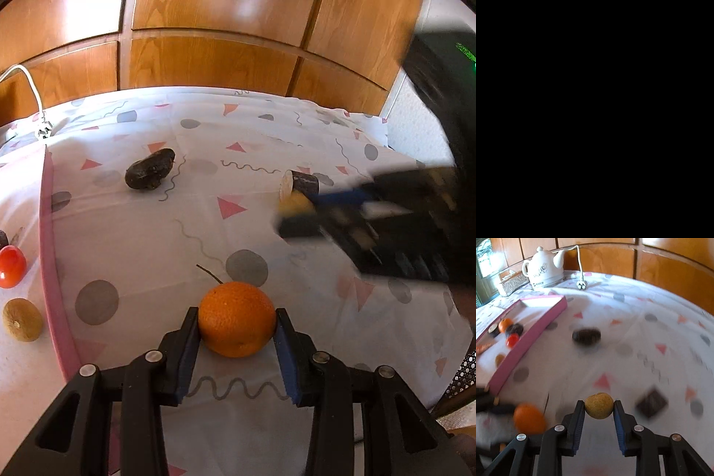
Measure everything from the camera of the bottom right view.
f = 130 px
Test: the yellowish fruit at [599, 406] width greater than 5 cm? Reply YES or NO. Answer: NO
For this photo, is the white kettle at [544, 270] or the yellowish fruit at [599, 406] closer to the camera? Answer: The yellowish fruit
